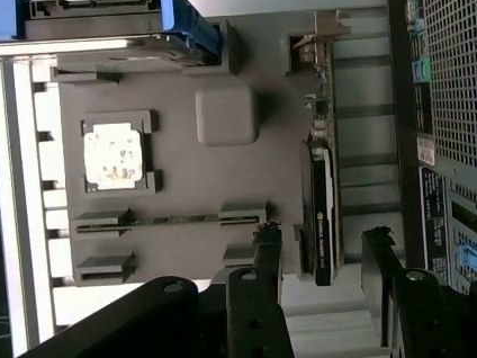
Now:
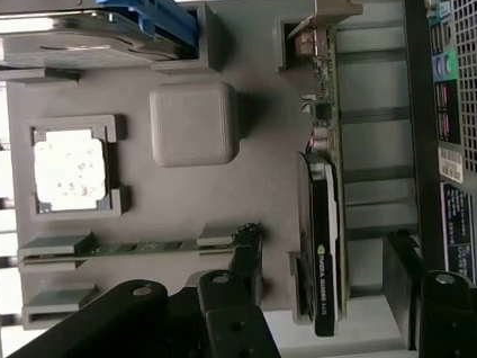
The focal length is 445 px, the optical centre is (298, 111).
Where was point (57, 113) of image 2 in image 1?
[101, 109]
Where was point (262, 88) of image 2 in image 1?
[271, 88]
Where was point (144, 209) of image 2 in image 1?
[173, 189]
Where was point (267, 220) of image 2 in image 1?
[275, 198]
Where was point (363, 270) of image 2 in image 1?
[354, 240]
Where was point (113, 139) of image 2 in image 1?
[148, 130]
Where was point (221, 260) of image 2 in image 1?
[237, 230]
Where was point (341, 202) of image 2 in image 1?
[336, 180]
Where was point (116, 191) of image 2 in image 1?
[151, 174]
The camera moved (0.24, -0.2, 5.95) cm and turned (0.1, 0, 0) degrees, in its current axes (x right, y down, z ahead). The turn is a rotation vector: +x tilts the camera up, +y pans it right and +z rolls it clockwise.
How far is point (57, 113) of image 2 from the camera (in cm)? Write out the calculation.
Same point in image 1: (101, 109)
Lens distortion: small
Corrected for the turn = (101, 109) rotated by (-0.1, 0, 0) degrees = (101, 110)
Parallax in x = 101 − 57 = 44 px
Pixels from centre = 101 − 298 = -197 px
Depth = (focal length × move right − pixels from centre × move ahead) / parallax = (445 × 0.24 − (-197) × 5.95) / 44 = (106.8 − (-1172.15)) / 44 = 1278.95 / 44 = 29.1 cm
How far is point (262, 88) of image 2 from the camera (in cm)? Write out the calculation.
Same point in image 1: (271, 88)
Lens distortion: small
Corrected for the turn = (271, 88) rotated by (-0.1, 0, 0) degrees = (271, 89)
Parallax in x = 271 − 262 = 9 px, too small to triangulate
Depth ≈ 29.2 cm
